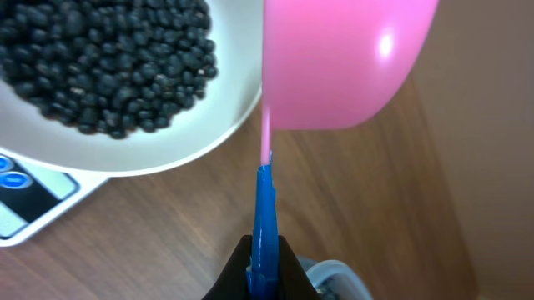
**from the fingertips, is the pink scoop under 3.9 centimeters away
Answer yes or no.**
no

**how far is the bowl at (47, 144) off the gripper centerline, left or right? Use a full sentence.**
To be in line with the bowl at (47, 144), the fingertips should slide 10.3 centimeters left.

**Up or down in the image to point at the bowl at (47, 144)? Use a full sentence.**
The gripper, to aim squarely at the bowl at (47, 144), must move in the image up.

**I need the approach-axis distance from the fingertips to the bowl at (47, 144). Use a full sentence.**
The axial distance from the jaws to the bowl at (47, 144) is 4.3 centimeters.

**What's the lateral misalignment of the scale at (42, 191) relative to the jaws? Use a full sentence.**
The left-right offset of the scale with respect to the end effector is 14.7 centimeters left.

**Along the approach direction, how far must the gripper still advance to reach the scale? Use a full sentence.**
Counting only the direction the gripper points, the scale is ahead of the jaw tips by 7.7 centimeters.

